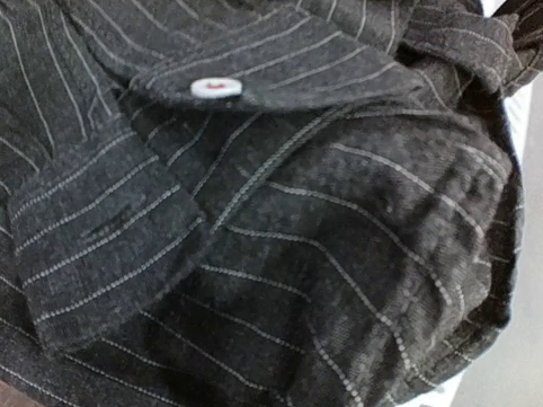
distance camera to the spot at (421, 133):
88 mm
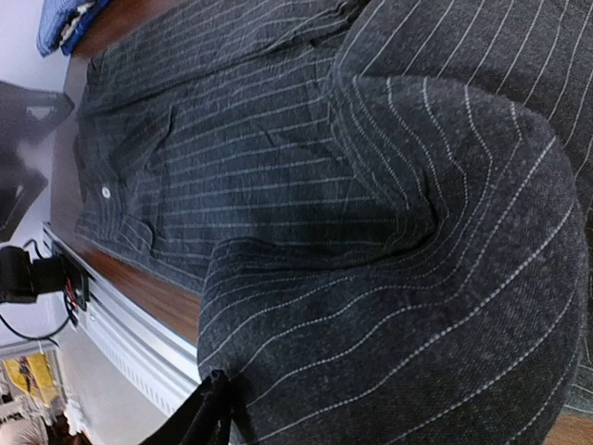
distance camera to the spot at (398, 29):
122 mm
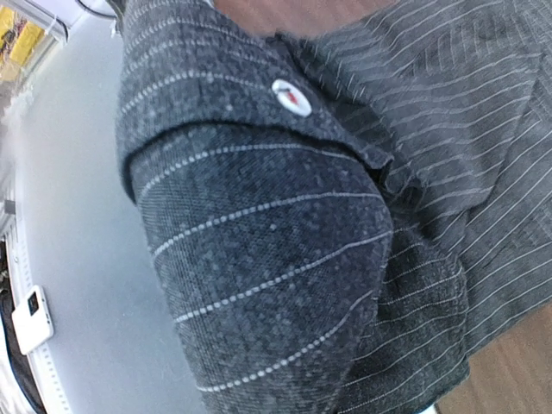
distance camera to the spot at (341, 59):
203 mm
